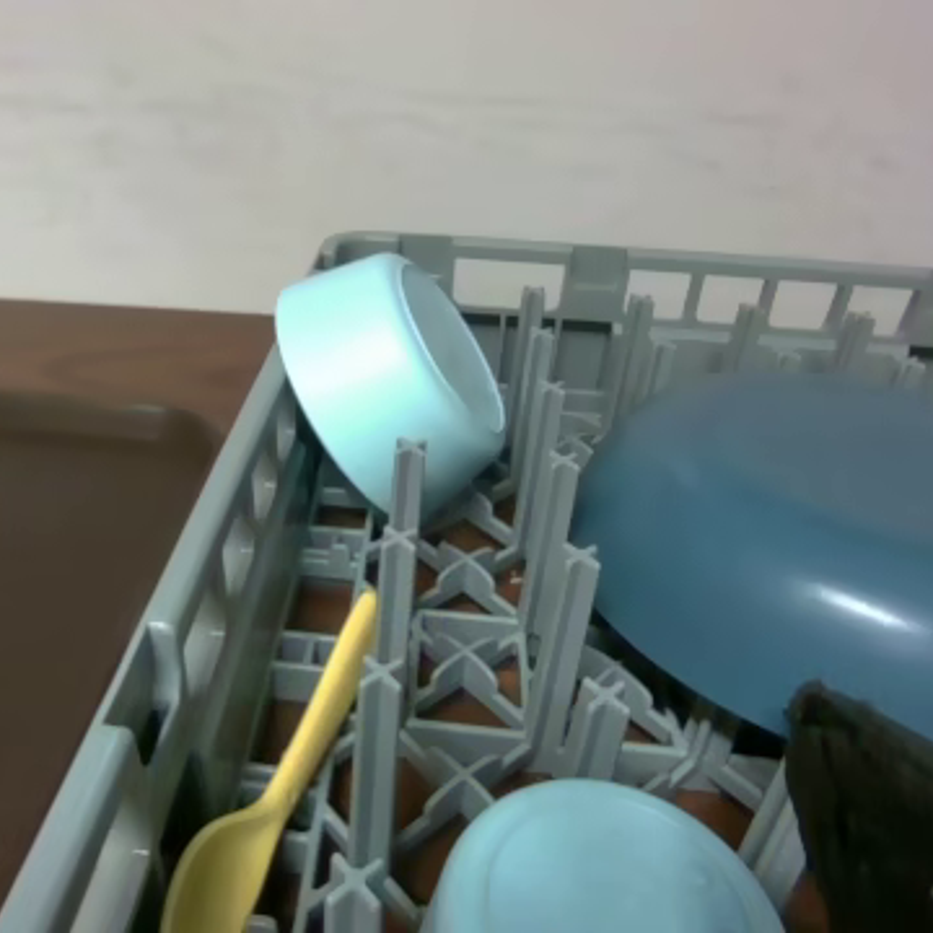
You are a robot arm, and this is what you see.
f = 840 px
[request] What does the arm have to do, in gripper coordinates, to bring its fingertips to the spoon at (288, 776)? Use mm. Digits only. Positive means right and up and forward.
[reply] (-21, -114, +113)
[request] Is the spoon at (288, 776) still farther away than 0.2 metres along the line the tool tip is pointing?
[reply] No.
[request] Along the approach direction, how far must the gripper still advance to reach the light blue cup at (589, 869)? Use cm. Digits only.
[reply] 2.8
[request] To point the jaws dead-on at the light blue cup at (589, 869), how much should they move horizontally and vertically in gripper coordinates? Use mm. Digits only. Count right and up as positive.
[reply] (+39, -49)
